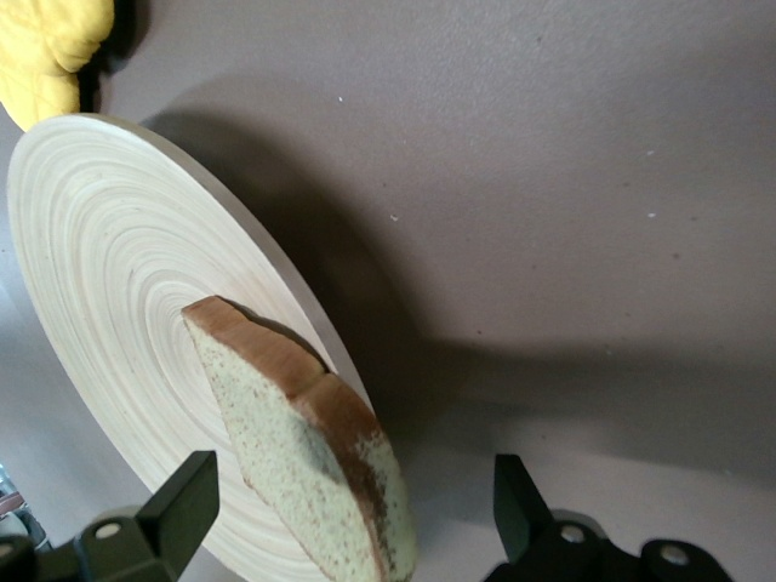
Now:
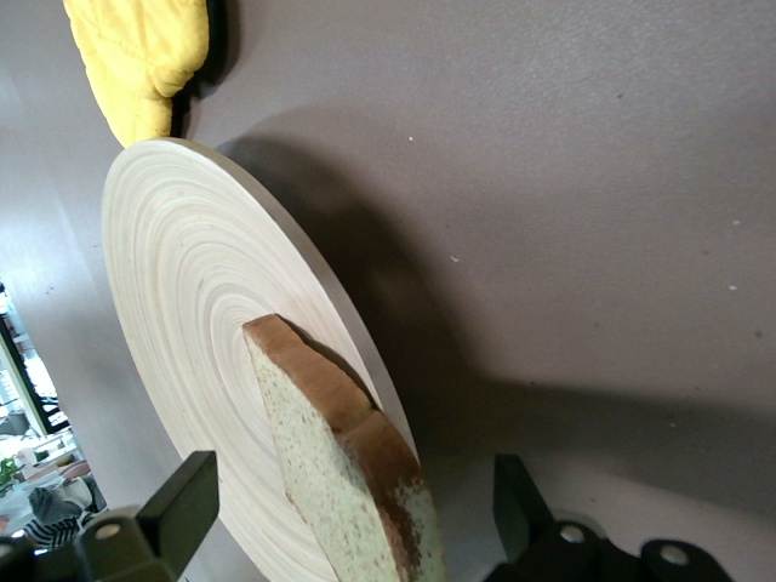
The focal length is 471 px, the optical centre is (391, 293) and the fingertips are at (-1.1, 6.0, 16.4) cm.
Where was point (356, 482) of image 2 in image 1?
[315, 444]
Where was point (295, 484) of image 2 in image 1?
[252, 467]
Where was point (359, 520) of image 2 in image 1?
[322, 484]
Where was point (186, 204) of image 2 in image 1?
[106, 187]
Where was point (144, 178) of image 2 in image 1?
[55, 163]
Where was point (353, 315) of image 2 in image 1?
[297, 280]
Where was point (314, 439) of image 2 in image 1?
[269, 412]
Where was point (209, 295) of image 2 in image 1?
[141, 285]
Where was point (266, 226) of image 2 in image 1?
[197, 199]
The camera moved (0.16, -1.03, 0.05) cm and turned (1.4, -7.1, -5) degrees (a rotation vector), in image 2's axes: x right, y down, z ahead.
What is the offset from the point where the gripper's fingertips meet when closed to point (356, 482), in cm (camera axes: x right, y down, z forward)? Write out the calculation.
Match in image 1: (315, 444)
Lens distortion: small
Without the rotation = (315, 444) rotated by (-1.4, 7.1, 5) degrees = (360, 450)
Parallax in y = 450 - 482 = -32 px
Pixels from centre = 450 - 293 = 157 px
Depth = (focal length · move down - pixels from centre · move ahead) / parallax = (471 · (-1.03) - 157 · 0.05) / (-32) = (-485.13 - 7.85) / (-32) = -492.98 / (-32) = 15.4 cm
Right of the camera = (x - centre x) · depth / focal length = (356 - 391) · 15.4 / 471 = -1.1 cm
Down from the camera = (y - centre y) · depth / focal length = (482 - 293) · 15.4 / 471 = 6.2 cm
Offset = (right, down, depth) - fingertips = (-1.1, 6.2, 15.4) - (-1.1, 6.0, 16.4) = (0.0, 0.2, -1.0) cm
Would the fingertips close on that exact spot? yes
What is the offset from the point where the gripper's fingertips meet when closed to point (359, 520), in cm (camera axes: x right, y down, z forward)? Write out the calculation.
Match in image 1: (322, 484)
Lens distortion: small
Without the rotation = (322, 484) rotated by (-1.4, 7.1, 5) degrees = (364, 491)
Parallax in y = 491 - 520 = -29 px
Pixels from centre = 491 - 293 = 198 px
Depth = (focal length · move down - pixels from centre · move ahead) / parallax = (471 · (-1.03) - 198 · 0.05) / (-29) = (-485.13 - 9.9) / (-29) = -495.03 / (-29) = 17.1 cm
Right of the camera = (x - centre x) · depth / focal length = (359 - 391) · 17.1 / 471 = -1.2 cm
Down from the camera = (y - centre y) · depth / focal length = (520 - 293) · 17.1 / 471 = 8.2 cm
Offset = (right, down, depth) - fingertips = (-1.2, 8.2, 17.1) - (-1.1, 6.0, 16.4) = (-0.1, 2.2, 0.7) cm
Would the fingertips close on that exact spot? no
